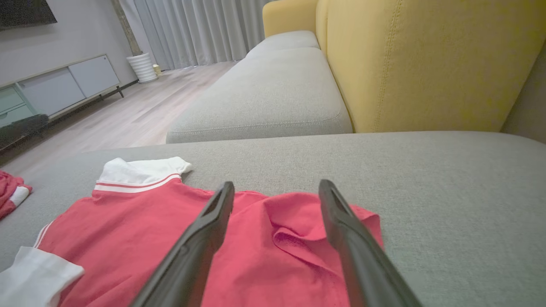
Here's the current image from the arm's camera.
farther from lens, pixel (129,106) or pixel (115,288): Pixel (129,106).
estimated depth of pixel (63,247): 9.3 in.
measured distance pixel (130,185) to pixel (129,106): 93.6 in.
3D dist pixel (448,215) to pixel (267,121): 17.7 in.
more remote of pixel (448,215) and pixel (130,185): Pixel (130,185).
